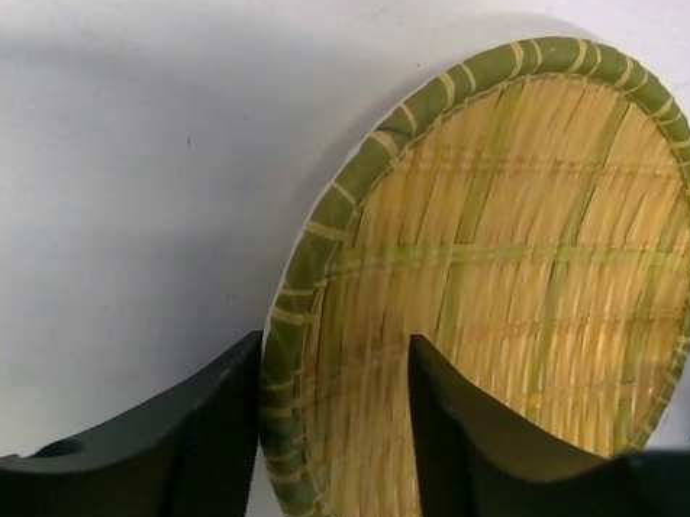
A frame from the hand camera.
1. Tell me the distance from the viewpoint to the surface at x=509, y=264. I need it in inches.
~6.6 in
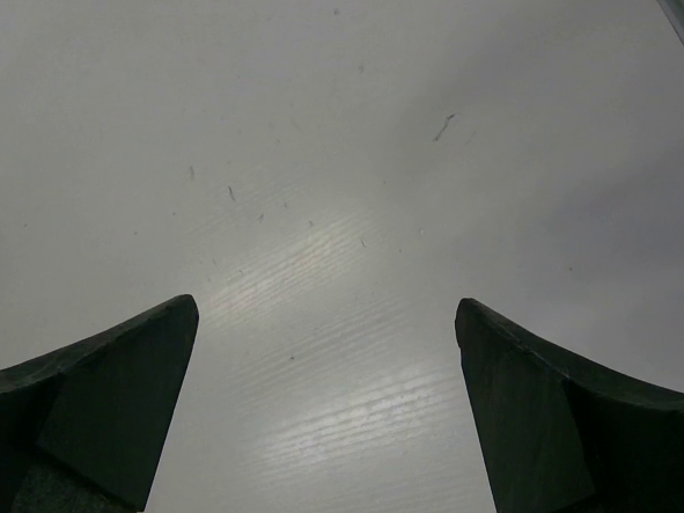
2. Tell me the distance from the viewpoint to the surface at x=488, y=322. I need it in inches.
~4.6 in
